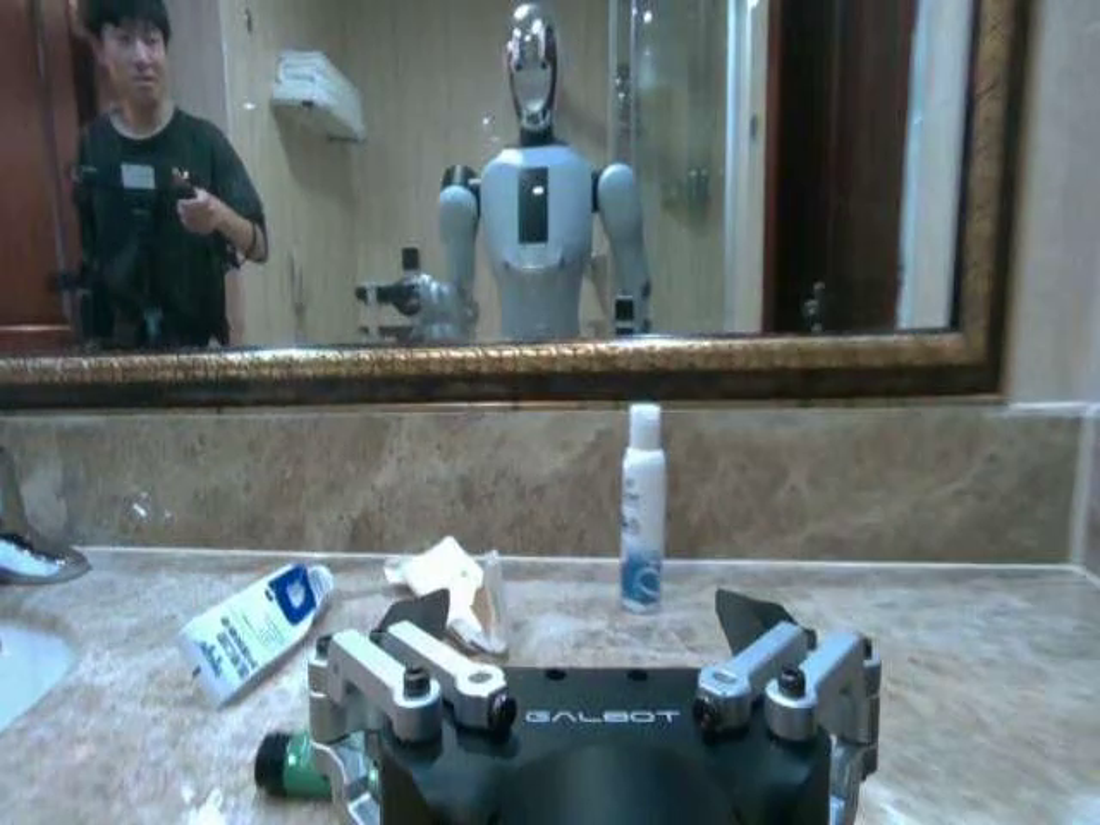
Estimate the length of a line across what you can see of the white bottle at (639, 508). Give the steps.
True span ≈ 3.8 cm
Edges: (623, 508), (666, 508)
Span in pixels = 666 − 623 = 43 px
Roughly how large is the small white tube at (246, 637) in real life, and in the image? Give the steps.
True span ≈ 13.1 cm
Edges: (192, 672), (332, 584)
Span in pixels = √((332 − 192)² + (672 − 584)²) = 165 px
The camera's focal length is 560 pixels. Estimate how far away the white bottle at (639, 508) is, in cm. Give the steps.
Depth = focal length × true span / span in pixels = 560 × 3.8 / 43 = 49.5 cm
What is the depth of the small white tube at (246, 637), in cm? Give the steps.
Depth = focal length × true span / span in pixels = 560 × 13.1 / 165 = 44.5 cm
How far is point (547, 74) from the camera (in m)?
1.285
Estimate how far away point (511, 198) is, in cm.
133.1
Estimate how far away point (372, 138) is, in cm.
281.3
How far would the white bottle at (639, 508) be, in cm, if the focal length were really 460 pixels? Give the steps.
Depth = focal length × true span / span in pixels = 460 × 3.8 / 43 = 40.7 cm
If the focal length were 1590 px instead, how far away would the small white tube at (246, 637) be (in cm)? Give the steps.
Depth = focal length × true span / span in pixels = 1590 × 13.1 / 165 = 126.2 cm
